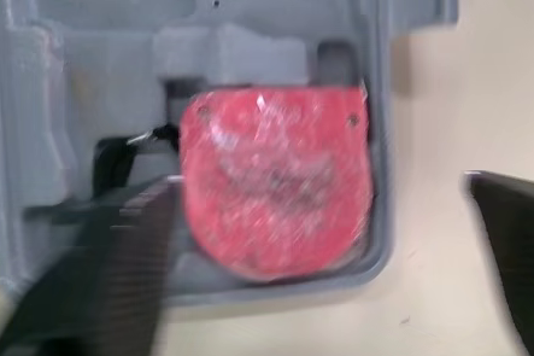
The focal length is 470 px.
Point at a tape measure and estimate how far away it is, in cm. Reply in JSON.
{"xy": [274, 179], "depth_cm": 14.1}
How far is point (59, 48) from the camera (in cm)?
14.2
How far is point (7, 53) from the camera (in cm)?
13.5
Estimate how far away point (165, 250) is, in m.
0.090
